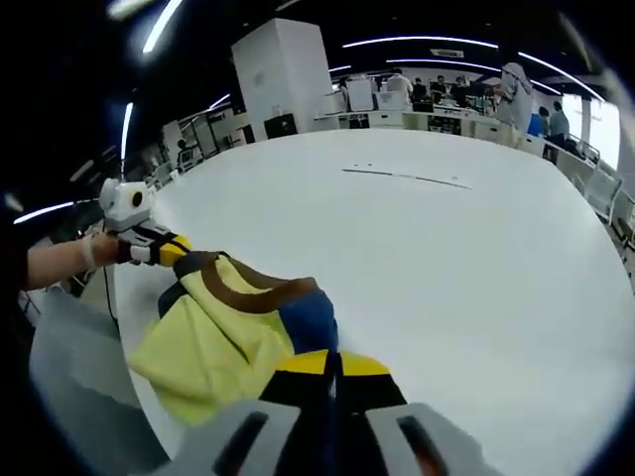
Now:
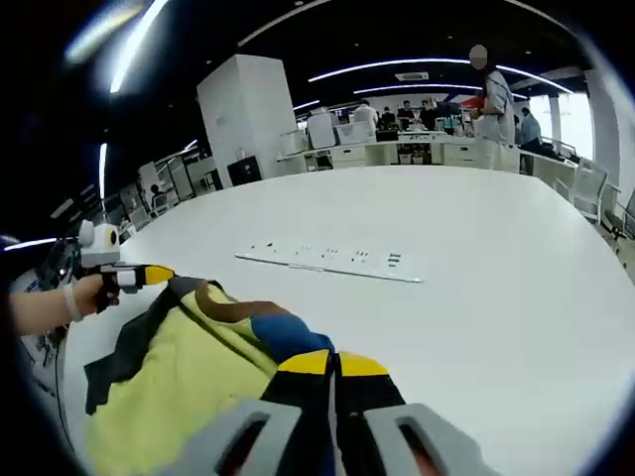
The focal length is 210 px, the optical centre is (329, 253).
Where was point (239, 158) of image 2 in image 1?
[276, 114]
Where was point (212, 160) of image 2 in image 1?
[246, 116]
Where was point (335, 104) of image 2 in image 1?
[369, 71]
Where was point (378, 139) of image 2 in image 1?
[414, 109]
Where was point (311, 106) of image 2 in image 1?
[345, 70]
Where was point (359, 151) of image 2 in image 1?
[396, 117]
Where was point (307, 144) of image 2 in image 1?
[344, 106]
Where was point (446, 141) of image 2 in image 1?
[478, 120]
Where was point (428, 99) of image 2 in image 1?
[461, 77]
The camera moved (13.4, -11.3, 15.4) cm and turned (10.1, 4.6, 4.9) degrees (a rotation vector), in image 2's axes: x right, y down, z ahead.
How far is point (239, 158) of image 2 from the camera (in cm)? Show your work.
Match in image 1: (276, 114)
Lens distortion: too large to triangulate
Depth: about 234.1 cm
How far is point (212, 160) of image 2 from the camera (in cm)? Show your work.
Match in image 1: (246, 116)
Lens distortion: too large to triangulate
Depth: about 263.3 cm
